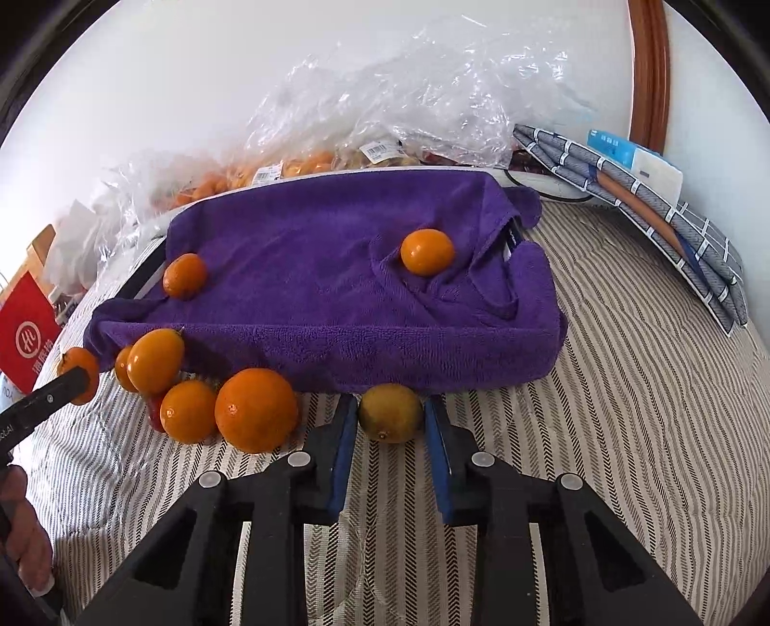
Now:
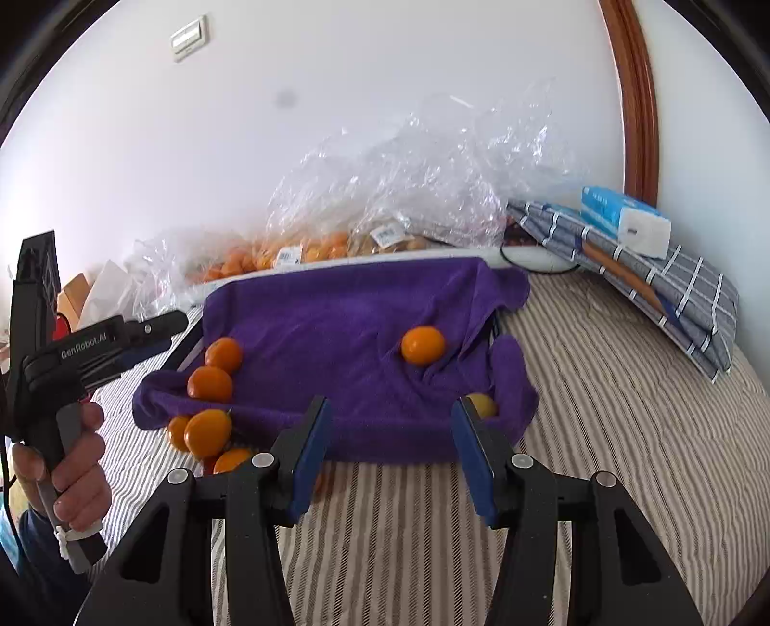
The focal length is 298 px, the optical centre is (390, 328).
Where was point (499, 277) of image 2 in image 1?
[507, 194]
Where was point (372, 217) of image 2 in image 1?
[363, 131]
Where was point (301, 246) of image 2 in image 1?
[281, 164]
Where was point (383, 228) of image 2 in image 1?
[375, 144]
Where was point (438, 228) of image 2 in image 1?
[438, 144]
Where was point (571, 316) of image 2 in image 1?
[586, 244]
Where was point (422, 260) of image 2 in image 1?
[421, 171]
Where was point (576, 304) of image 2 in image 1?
[589, 235]
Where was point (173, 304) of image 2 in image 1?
[136, 232]
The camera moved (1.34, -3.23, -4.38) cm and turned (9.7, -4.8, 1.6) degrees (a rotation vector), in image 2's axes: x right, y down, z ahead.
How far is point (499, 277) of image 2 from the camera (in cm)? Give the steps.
Same point in image 1: (507, 194)
Lens distortion: too large to triangulate
Estimated depth ≈ 29.1 cm
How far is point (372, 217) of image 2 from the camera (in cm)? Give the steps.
Same point in image 1: (363, 131)
Lens distortion: too large to triangulate
Estimated depth ≈ 38.4 cm
